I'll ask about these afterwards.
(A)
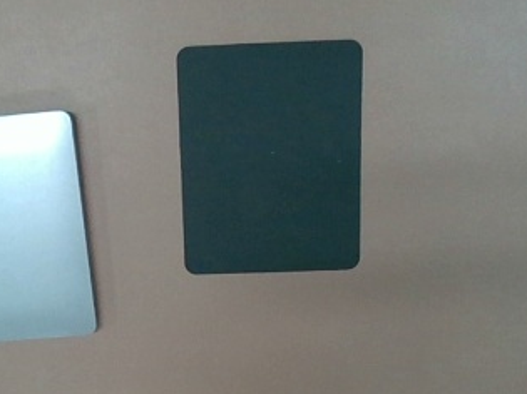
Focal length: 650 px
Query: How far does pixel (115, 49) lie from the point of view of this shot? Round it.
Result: about 0.58 metres
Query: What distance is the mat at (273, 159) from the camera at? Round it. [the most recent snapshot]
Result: about 0.60 metres
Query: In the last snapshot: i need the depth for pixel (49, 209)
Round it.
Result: about 0.58 metres
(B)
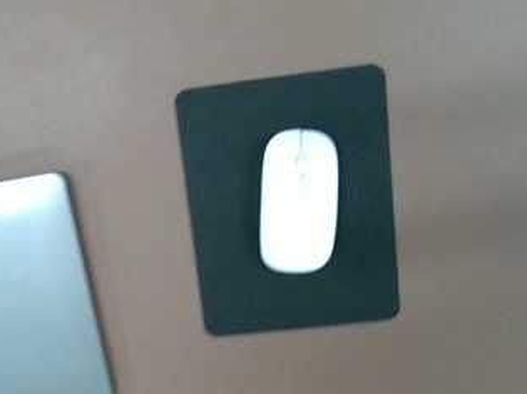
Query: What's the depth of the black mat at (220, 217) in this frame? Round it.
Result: about 0.53 metres
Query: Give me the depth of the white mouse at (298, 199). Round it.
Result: about 0.51 metres
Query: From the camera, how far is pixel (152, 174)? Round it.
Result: about 0.53 metres
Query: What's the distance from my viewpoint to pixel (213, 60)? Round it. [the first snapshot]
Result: about 0.59 metres
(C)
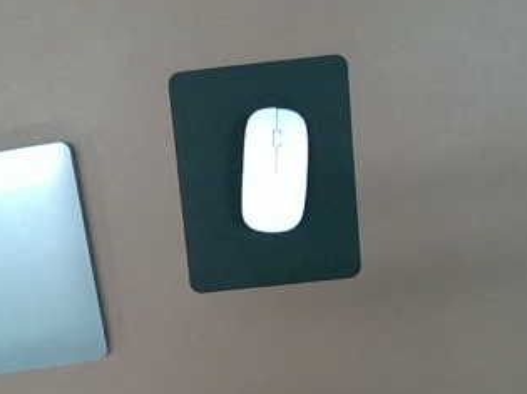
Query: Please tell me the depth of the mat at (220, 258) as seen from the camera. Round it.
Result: about 0.62 metres
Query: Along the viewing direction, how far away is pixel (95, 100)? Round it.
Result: about 0.60 metres
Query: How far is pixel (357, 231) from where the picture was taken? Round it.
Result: about 0.63 metres
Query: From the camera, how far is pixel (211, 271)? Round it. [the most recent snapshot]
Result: about 0.62 metres
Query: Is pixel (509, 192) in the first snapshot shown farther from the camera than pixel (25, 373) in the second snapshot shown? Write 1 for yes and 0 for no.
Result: 1
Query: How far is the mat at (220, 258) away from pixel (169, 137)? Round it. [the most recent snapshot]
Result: about 0.12 metres
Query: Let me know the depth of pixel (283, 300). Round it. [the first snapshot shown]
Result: about 0.62 metres
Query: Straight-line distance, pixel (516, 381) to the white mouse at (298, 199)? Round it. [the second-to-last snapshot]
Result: about 0.25 metres
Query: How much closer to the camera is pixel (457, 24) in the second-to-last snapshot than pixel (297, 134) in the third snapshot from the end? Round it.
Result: 0.08 metres
